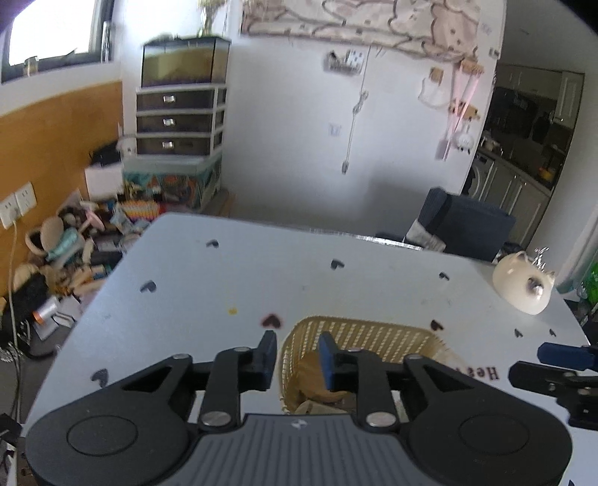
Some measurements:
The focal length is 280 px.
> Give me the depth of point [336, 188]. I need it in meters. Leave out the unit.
1.2
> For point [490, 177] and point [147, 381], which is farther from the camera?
point [490, 177]
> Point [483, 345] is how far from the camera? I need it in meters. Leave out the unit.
0.4
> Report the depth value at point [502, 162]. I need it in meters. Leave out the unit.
2.0
